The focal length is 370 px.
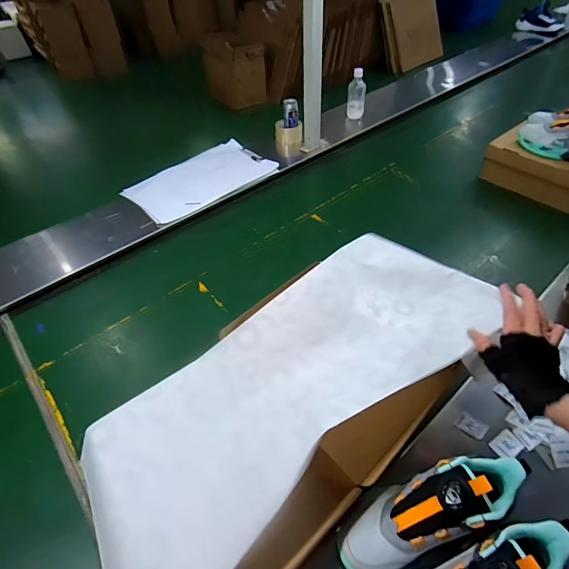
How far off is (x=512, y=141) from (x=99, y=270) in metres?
1.254

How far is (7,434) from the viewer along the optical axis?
2.167 ft

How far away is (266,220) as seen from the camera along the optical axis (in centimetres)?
111.4

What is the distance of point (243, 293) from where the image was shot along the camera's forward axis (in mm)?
890

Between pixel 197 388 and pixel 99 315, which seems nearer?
pixel 197 388

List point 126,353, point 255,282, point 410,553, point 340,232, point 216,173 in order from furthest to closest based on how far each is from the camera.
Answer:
point 216,173, point 340,232, point 255,282, point 126,353, point 410,553

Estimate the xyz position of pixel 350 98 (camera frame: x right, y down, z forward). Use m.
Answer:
(0.264, -0.750, 1.500)

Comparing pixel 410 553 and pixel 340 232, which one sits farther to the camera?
pixel 340 232

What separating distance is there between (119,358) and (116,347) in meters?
0.028

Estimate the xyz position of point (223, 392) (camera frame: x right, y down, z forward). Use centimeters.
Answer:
(-9.8, 17.3, 59.3)

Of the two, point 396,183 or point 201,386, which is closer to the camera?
point 201,386

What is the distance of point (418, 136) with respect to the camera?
1.507 meters

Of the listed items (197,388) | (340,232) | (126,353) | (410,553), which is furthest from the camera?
(340,232)

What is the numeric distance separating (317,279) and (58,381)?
551mm

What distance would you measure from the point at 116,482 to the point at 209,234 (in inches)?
27.46

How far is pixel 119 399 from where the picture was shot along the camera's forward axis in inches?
28.60

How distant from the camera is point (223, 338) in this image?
637 millimetres

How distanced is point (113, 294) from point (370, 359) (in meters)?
0.660

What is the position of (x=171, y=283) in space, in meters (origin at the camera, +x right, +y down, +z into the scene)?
(-0.281, -0.003, 0.925)

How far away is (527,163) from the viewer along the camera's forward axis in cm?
111.2

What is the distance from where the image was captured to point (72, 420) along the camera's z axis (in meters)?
0.681

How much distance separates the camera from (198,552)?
0.423 metres

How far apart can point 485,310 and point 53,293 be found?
3.090ft
